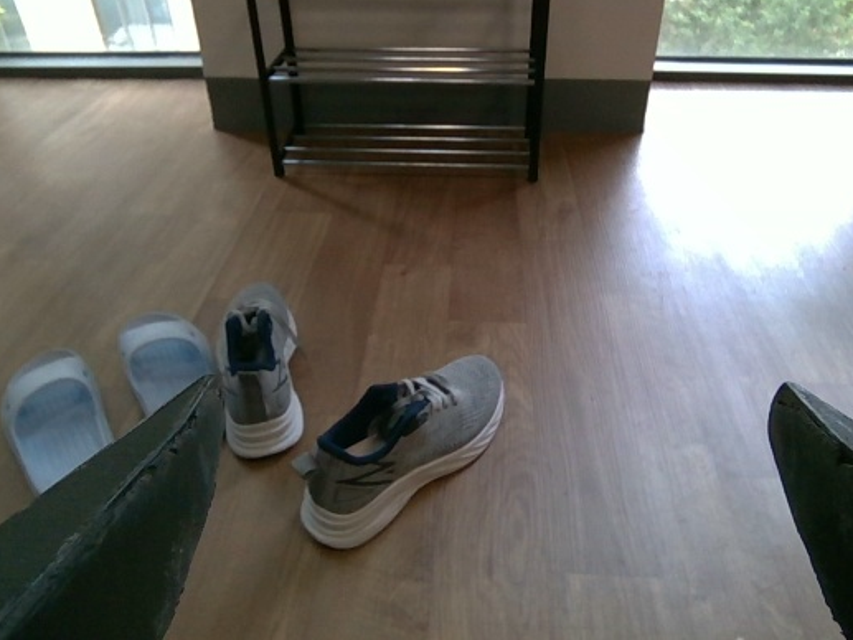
Input: Tell me the actual length of the angled sneaker at pixel (416,429).
Output: 26.6 centimetres
Input: Give me the direct distance from the angled sneaker at pixel (416,429) to the rack at pixel (296,75).
Output: 94.5 centimetres
